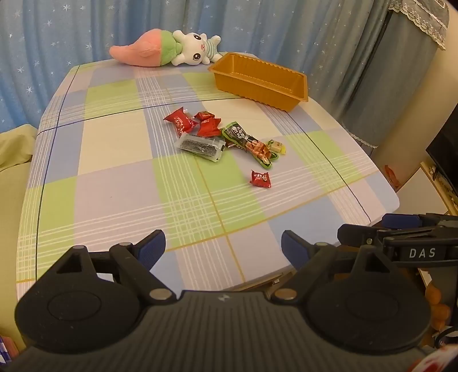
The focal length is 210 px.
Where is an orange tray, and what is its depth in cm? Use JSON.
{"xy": [282, 83], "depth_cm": 64.4}
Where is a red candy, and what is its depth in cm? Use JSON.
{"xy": [261, 180], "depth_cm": 36.1}
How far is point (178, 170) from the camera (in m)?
0.37
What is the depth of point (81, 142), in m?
0.37
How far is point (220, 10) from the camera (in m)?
0.73
